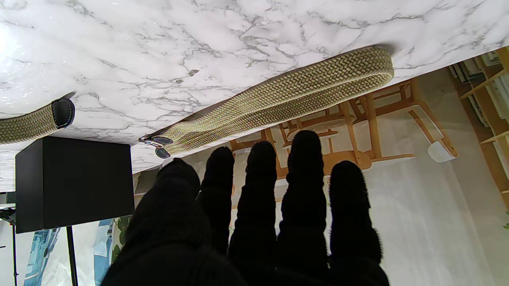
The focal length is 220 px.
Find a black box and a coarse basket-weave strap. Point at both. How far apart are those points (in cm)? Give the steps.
Black box: pixel (73, 171), depth ≈ 36.4 cm
Coarse basket-weave strap: pixel (308, 89), depth ≈ 27.5 cm
Offset across the image ≈ 38.8 cm
Depth offset = 36.4 − 27.5 = 8.9 cm
Distance = √(offset across the image² + depth offset²) = √(38.8² + 8.9²) = 39.8 cm
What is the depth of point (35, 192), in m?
0.337
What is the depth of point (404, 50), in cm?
27.0
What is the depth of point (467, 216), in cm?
45.5
